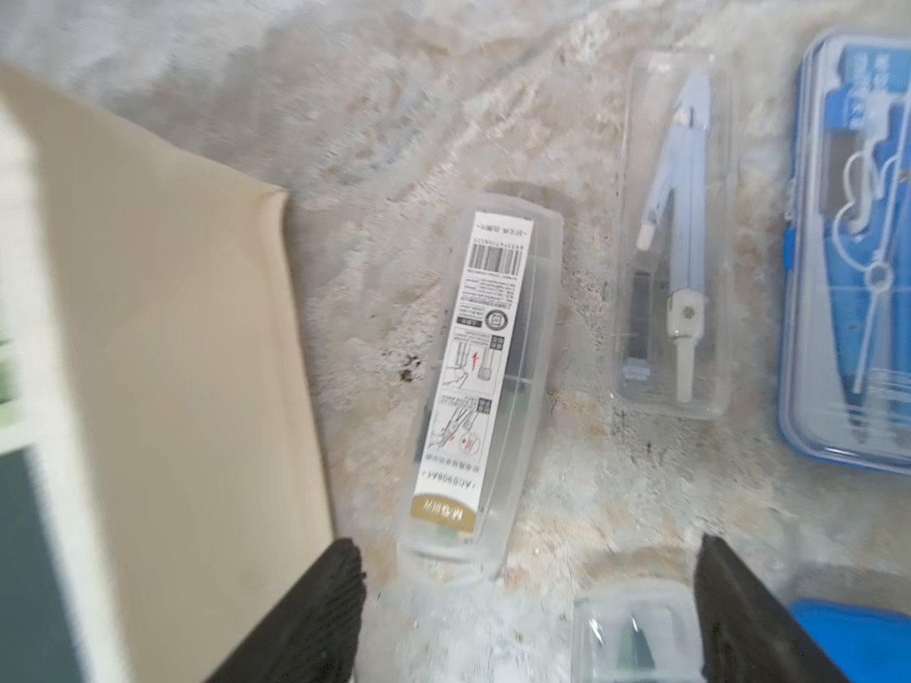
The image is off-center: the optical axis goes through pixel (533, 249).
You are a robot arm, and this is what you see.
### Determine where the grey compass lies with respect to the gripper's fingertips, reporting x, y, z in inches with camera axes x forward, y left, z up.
4.3, -2.5, 2.5

